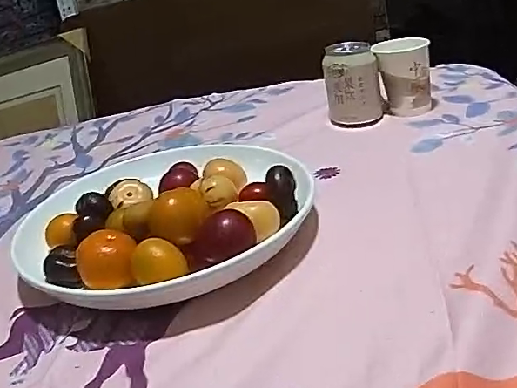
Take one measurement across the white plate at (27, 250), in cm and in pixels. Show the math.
Physical span ~ 24.5 cm
Opposite edges: (13, 260), (314, 195)
Span in pixels = sqrt((314 - 13)**2 + (260 - 195)**2) = 308 px
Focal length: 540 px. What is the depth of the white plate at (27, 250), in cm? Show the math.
Distance = focal length * physical span / span in pixels = 540 * 24.5 / 308 = 43.0 cm
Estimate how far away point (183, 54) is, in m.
1.454
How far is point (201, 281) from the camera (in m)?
0.339
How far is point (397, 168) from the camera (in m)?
0.476
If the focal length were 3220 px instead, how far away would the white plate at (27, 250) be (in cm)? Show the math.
Distance = focal length * physical span / span in pixels = 3220 * 24.5 / 308 = 256.1 cm
